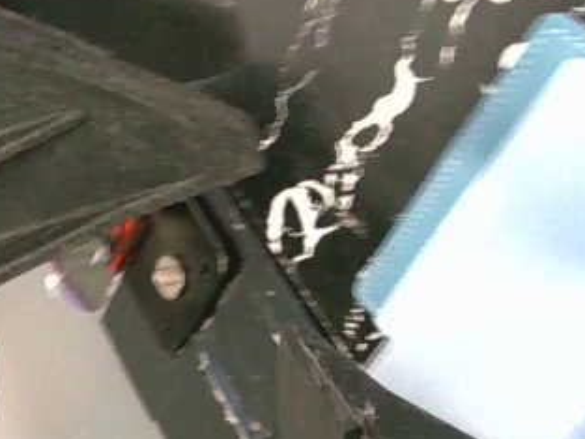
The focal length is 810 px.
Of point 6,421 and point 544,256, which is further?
point 6,421

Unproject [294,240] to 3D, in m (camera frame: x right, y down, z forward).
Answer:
(0.000, 0.008, 0.308)

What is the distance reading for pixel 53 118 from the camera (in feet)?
0.47

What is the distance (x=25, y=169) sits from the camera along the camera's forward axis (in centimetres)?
14.9

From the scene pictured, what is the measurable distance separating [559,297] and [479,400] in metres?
0.04

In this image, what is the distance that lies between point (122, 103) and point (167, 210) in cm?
22.0

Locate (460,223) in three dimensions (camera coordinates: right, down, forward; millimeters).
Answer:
(44, 1, 226)

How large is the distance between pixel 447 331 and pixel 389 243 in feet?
0.10

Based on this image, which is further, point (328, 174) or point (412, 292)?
point (328, 174)

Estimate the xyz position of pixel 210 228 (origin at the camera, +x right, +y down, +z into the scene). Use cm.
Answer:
(-3.5, 0.4, 34.0)

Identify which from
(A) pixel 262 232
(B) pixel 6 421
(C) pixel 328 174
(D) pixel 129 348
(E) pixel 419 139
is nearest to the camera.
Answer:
(E) pixel 419 139

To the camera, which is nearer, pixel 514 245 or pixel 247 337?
pixel 514 245

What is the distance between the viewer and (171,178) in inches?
6.13

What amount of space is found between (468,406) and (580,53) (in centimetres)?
9.7

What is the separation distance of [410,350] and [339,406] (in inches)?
5.81

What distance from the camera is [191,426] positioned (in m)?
0.37

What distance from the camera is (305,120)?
11.78 inches

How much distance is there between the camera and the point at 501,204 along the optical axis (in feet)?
0.73

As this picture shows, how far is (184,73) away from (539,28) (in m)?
0.09

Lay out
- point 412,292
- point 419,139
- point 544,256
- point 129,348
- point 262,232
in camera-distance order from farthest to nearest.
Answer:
point 129,348
point 262,232
point 419,139
point 412,292
point 544,256

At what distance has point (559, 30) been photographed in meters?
0.21

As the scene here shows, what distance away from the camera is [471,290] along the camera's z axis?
23.0 centimetres

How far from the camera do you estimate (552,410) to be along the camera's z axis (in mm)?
216
